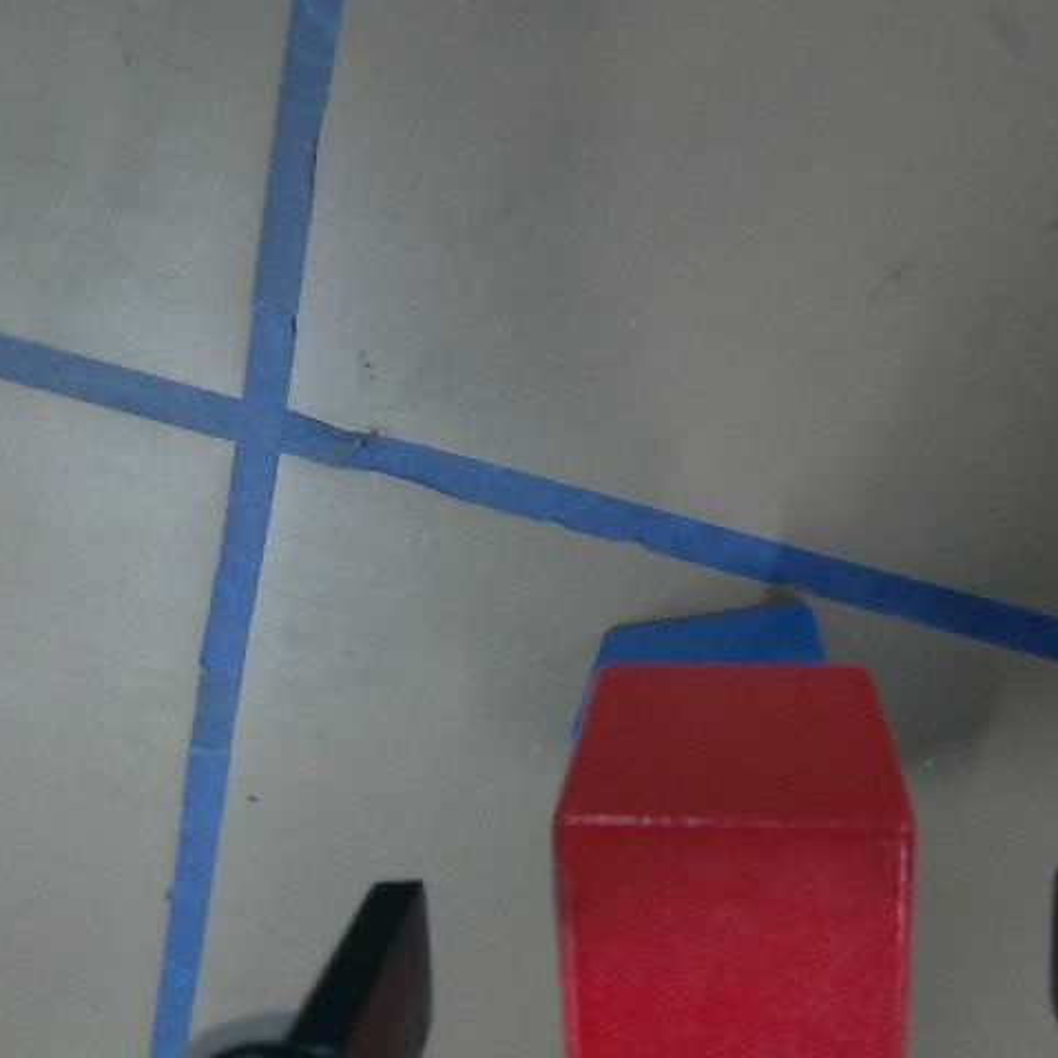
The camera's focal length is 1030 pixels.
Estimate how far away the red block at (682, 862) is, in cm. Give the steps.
Actual size ~ 4.7 cm
Edge pixels: (556, 862), (910, 862)
Size in pixels = 910 - 556 = 354 px
Distance = focal length * actual size / size in pixels = 1030 * 4.7 / 354 = 13.7 cm
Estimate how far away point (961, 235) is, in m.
0.205
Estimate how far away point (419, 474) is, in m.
0.227
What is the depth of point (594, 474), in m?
0.225
